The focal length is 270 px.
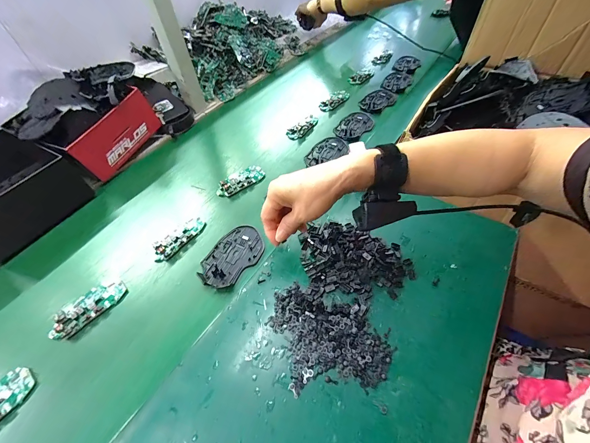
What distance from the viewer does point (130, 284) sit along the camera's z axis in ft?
1.29

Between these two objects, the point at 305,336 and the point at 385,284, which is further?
the point at 385,284

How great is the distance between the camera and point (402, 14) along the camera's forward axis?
1282 millimetres

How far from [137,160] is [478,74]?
0.73 metres

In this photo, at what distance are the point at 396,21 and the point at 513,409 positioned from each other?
1613 millimetres

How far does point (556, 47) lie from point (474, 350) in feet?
2.20

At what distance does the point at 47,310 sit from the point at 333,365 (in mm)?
399

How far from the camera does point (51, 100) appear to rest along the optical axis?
0.50 metres

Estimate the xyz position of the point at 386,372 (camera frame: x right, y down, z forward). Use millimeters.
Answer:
(105, 172, 303)

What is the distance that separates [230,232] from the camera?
0.44 meters

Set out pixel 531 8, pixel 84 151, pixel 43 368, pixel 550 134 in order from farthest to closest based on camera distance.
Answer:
pixel 531 8, pixel 84 151, pixel 43 368, pixel 550 134

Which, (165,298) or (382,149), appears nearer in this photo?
(382,149)

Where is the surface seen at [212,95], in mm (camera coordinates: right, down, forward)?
(-224, -343, 722)

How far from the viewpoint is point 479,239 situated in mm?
407

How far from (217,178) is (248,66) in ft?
1.48

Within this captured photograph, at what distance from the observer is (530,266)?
447mm

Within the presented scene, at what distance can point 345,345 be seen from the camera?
1.044ft

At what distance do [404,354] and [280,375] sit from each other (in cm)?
14.8

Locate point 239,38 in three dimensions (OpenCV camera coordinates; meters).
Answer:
(-0.165, -0.542, 0.788)

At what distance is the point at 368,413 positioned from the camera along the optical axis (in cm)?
28.2

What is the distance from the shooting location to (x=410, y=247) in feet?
1.33

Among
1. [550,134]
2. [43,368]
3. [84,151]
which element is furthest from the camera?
[84,151]

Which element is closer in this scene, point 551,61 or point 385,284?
point 385,284
